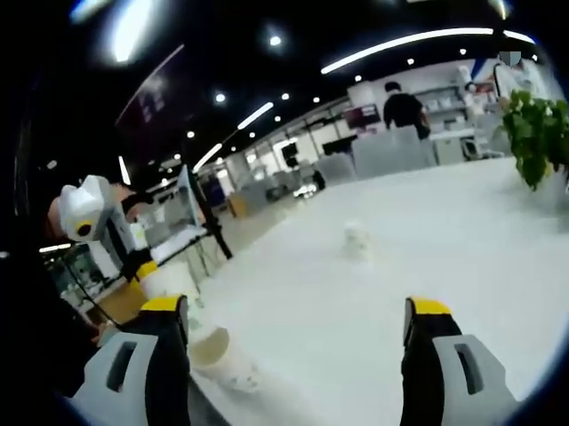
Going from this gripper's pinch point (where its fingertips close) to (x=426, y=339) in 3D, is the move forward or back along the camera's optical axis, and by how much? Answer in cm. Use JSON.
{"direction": "back", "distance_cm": 7.4}

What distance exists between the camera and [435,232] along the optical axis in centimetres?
35.7

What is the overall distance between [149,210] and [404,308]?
5.927 m

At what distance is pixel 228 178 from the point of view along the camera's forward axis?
5224 mm

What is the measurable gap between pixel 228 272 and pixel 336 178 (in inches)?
73.26

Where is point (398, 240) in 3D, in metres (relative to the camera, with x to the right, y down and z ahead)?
(0.252, 0.057, 0.403)

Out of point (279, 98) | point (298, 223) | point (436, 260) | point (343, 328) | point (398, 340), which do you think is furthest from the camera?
point (279, 98)

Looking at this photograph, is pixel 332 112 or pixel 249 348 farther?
pixel 332 112

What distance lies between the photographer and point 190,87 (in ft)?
1.568

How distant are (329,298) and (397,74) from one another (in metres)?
5.176

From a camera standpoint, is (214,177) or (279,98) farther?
(214,177)

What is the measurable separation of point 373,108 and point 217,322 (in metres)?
3.265

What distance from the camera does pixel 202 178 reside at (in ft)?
16.738

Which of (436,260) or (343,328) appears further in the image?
(436,260)

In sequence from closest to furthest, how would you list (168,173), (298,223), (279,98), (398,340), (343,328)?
(398,340), (343,328), (298,223), (279,98), (168,173)

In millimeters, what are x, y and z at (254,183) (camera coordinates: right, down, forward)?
(-1090, -931, 5193)

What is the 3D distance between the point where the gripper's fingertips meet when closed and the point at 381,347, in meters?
0.170

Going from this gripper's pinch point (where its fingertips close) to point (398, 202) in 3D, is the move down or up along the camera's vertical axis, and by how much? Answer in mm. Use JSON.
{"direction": "up", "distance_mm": 103}

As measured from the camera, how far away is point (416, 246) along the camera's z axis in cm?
34.9

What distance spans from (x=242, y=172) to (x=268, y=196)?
3.479 ft

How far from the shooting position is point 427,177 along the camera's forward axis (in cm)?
71.7

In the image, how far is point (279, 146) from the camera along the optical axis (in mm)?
5436

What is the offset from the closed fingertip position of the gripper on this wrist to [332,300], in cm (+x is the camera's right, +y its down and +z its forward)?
(6.1, 9.9, 18.9)

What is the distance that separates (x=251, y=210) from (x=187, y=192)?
15.348 ft

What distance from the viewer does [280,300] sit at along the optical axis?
0.372 metres

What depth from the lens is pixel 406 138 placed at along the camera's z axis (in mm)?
874

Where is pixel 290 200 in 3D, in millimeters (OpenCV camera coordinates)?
(-89, -447, 5215)
